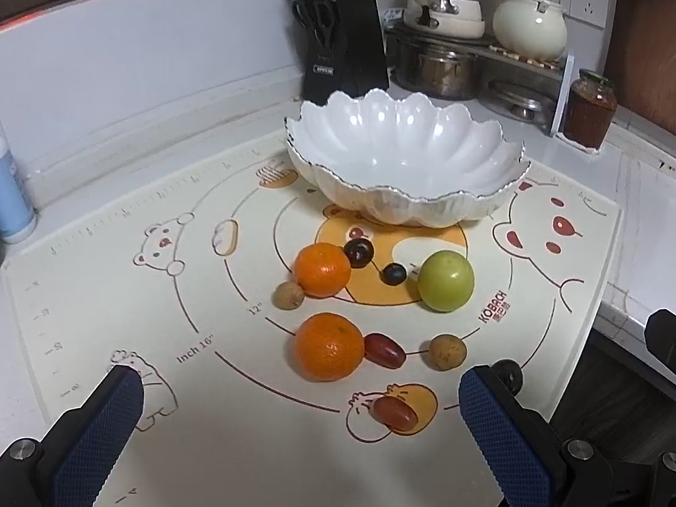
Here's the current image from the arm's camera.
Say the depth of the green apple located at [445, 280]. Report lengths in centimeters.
About 28.3 cm

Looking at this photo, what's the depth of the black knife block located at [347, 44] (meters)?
About 0.561 m

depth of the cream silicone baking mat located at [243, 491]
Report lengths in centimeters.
About 20.1 cm

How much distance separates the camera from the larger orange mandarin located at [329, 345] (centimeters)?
About 24.0 cm

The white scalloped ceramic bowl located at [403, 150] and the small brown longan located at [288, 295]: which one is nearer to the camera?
The small brown longan

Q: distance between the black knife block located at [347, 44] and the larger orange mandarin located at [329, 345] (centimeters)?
About 52.3 cm

